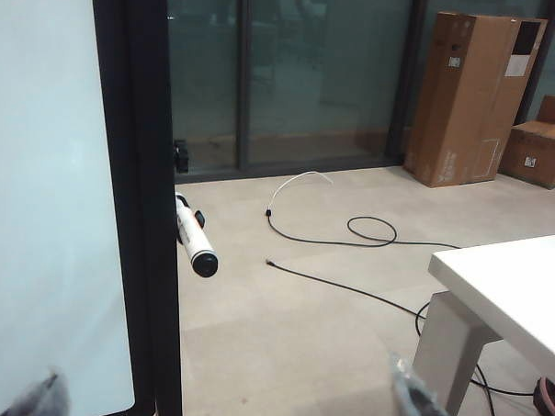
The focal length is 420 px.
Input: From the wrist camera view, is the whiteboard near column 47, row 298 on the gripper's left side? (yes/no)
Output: Yes.
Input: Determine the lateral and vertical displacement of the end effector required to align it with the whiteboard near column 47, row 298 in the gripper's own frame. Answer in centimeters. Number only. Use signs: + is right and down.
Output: [-14.0, 11.1]
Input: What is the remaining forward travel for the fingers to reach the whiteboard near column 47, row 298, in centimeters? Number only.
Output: 14.5
